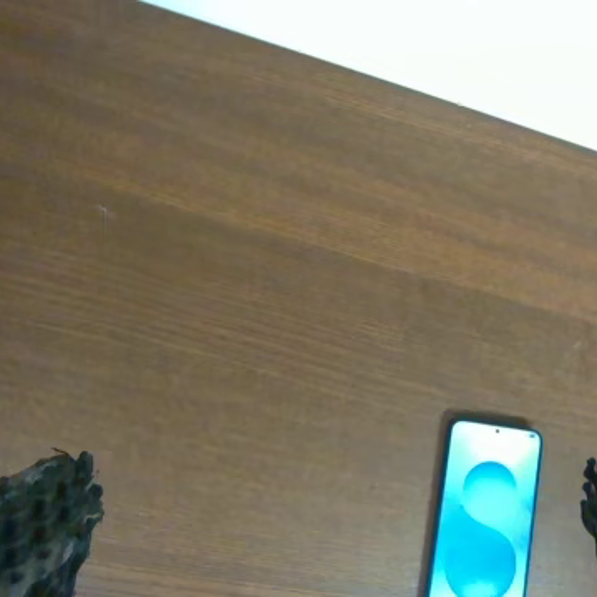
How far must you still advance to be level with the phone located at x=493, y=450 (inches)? 9.8 in or so.
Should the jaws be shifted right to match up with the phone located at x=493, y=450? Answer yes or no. yes
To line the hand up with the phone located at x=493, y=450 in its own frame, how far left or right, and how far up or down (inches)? Shift 4.2 in right and 8.3 in down.
